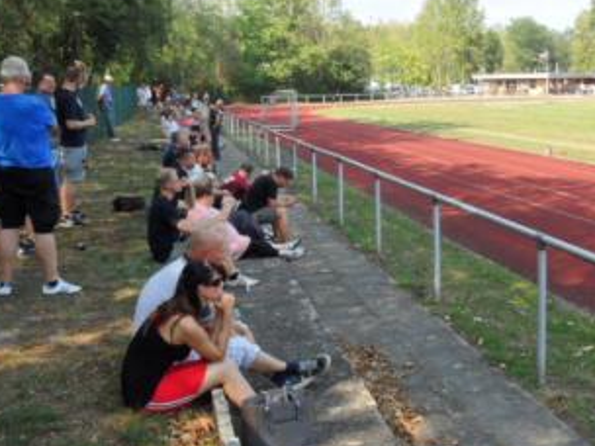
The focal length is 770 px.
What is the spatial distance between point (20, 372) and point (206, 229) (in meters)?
1.67

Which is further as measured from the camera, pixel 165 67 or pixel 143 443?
pixel 165 67

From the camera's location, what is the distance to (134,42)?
106 ft

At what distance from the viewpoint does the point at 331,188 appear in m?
15.8

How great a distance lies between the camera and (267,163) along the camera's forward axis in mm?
19032

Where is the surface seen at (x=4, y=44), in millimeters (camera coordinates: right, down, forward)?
(-8445, -5271, 23579)

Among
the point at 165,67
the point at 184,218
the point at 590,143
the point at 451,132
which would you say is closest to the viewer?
the point at 184,218

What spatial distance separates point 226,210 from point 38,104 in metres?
2.71

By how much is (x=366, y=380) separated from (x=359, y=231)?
5541 millimetres

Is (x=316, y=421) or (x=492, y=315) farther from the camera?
(x=492, y=315)

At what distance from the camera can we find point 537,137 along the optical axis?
90.4 feet

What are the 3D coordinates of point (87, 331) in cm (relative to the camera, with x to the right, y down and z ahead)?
(-164, 84, 652)

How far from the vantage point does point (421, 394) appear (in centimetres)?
530

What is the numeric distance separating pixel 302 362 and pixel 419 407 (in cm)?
84

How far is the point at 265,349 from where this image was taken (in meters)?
6.00

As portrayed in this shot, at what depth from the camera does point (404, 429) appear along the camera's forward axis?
15.6ft

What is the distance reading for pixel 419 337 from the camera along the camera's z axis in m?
6.44

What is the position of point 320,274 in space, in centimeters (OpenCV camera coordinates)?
(26, 56, 863)

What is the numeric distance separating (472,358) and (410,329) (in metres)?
0.86

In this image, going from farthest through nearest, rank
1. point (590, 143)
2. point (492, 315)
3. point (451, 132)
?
point (451, 132) > point (590, 143) > point (492, 315)

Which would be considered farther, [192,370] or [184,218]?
[184,218]

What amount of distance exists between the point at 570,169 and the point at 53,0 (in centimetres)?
1207

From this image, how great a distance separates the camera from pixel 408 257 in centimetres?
937
